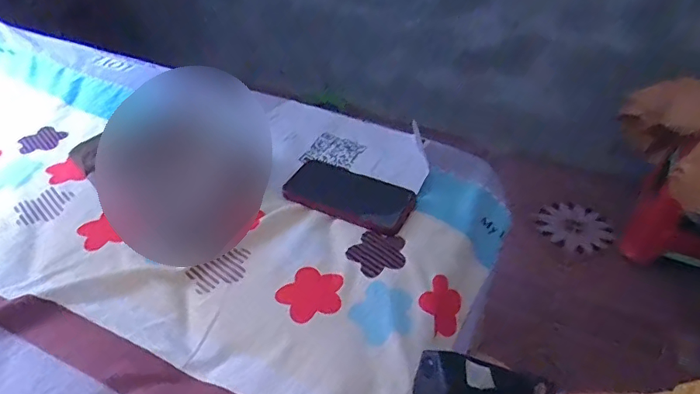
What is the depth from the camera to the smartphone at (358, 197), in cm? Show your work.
Edge pixels: (293, 175), (408, 216)
Actual size across the view ≈ 15.3 cm
Size in the image = √((408 - 293)² + (216 - 175)²) = 122 px
Focal length ≈ 490 px
Depth = focal length × actual size / size in the image = 490 × 15.3 / 122 = 61.5 cm
